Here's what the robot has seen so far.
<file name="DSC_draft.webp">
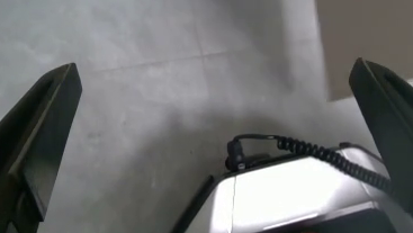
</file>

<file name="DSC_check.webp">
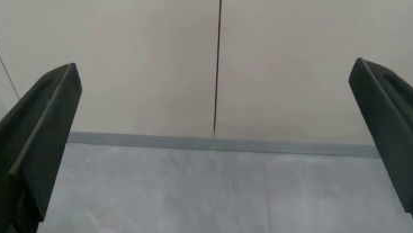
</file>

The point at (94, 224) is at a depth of 76.4cm.
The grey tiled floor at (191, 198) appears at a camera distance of 81.2cm.
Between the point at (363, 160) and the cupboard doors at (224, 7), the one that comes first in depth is the cupboard doors at (224, 7).
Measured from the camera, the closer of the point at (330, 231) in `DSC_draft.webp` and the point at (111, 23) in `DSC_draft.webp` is the point at (330, 231) in `DSC_draft.webp`.
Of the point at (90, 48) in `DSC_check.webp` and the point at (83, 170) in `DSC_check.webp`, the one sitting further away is the point at (83, 170) in `DSC_check.webp`.
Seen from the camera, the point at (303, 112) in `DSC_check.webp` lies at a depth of 72.3cm.
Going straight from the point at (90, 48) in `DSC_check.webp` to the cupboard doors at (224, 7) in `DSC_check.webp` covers 24.0cm.
